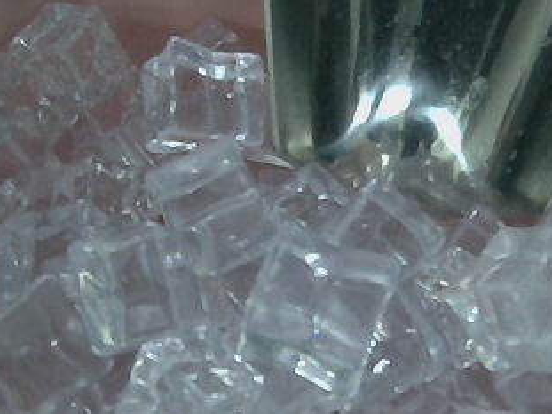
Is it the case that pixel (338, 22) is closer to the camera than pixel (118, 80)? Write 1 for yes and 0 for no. 1
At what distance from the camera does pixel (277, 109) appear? 209mm
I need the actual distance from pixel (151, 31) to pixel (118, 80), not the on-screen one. 18mm
